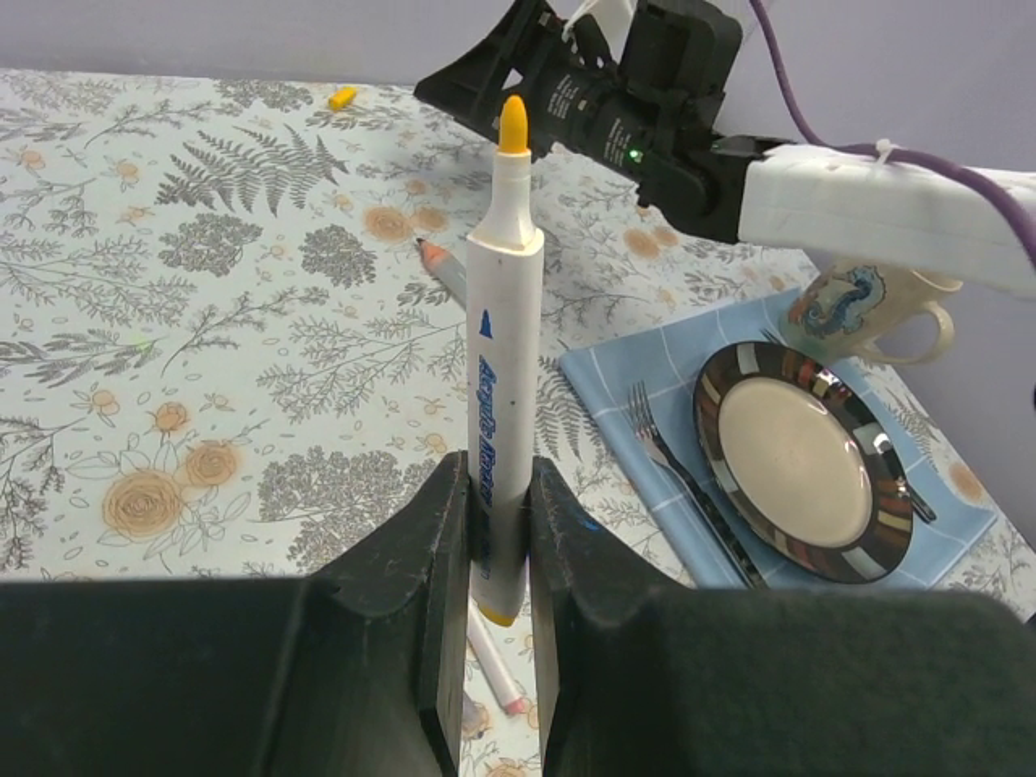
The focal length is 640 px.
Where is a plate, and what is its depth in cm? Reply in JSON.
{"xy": [803, 460], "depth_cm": 54.9}
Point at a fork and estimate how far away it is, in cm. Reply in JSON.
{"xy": [645, 429], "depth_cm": 50.7}
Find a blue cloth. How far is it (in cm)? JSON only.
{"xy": [664, 356], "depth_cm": 55.7}
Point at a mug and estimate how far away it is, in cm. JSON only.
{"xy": [858, 300], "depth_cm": 57.3}
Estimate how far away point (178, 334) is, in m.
0.41
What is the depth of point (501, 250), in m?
0.10
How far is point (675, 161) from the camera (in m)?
0.42
